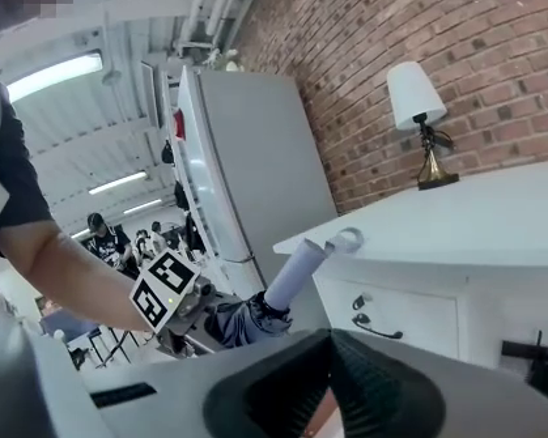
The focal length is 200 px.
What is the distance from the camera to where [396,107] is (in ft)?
1.542

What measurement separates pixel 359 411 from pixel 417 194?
22.04 inches

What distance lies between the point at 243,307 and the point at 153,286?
0.115 meters

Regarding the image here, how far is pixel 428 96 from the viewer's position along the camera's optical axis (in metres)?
0.385

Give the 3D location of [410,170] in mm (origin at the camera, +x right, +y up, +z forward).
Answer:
(511, 200, 636)

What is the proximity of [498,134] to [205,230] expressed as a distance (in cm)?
141.6

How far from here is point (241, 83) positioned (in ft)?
2.724

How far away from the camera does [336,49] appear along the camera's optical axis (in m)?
0.747

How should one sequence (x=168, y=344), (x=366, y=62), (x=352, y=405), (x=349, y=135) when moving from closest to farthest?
1. (x=352, y=405)
2. (x=168, y=344)
3. (x=366, y=62)
4. (x=349, y=135)

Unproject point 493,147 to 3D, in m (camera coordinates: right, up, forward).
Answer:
(0.631, 0.241, 0.347)

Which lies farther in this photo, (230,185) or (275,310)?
(230,185)

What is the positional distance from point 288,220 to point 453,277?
0.720m

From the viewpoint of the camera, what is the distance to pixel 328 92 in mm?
874

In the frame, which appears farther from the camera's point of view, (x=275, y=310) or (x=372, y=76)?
(x=372, y=76)

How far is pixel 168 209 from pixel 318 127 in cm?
675.0

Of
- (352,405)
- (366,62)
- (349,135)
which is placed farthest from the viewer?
(349,135)

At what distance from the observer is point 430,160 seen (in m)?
0.460

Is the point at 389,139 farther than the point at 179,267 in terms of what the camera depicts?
Yes

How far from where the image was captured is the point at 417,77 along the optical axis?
0.395 metres

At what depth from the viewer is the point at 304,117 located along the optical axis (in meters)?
0.962

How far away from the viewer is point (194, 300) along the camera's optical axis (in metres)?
0.259

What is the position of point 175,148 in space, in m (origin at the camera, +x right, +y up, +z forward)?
(-0.612, 0.429, 1.197)

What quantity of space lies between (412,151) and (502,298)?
0.672m
